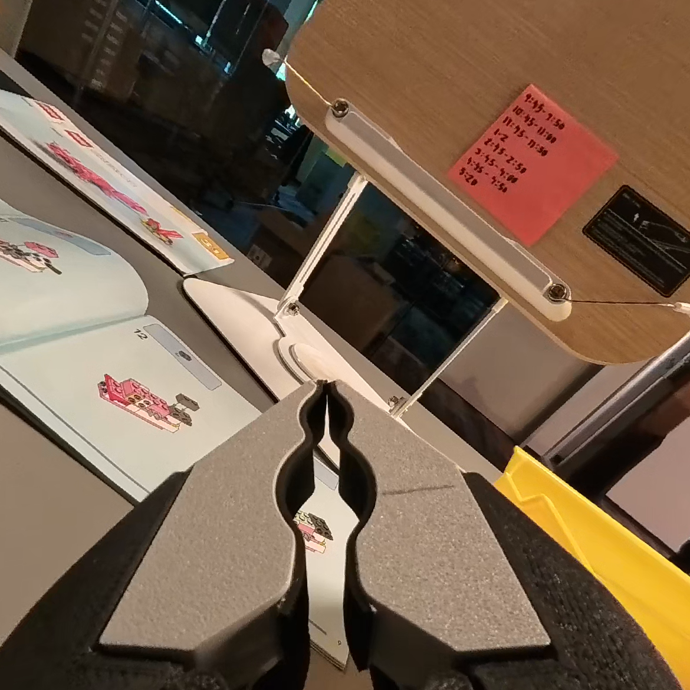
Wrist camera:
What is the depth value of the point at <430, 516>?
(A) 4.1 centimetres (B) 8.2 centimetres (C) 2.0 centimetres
(B)
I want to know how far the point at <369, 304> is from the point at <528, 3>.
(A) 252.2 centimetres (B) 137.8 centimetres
(A)
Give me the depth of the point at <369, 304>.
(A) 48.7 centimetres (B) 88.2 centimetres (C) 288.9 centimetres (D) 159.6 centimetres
(C)
